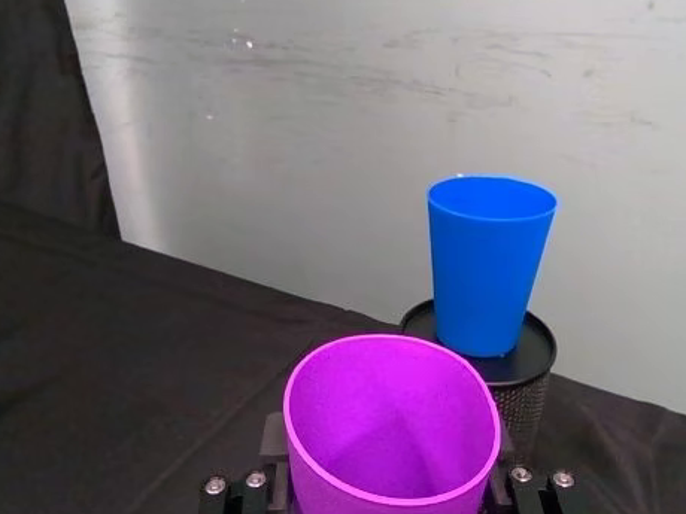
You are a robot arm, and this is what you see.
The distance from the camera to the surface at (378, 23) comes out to 28 inches.
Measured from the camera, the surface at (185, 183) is 38 inches away.
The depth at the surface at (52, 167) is 35 inches.
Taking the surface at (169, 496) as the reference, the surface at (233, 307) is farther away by 7 inches.
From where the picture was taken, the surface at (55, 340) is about 19 inches away.
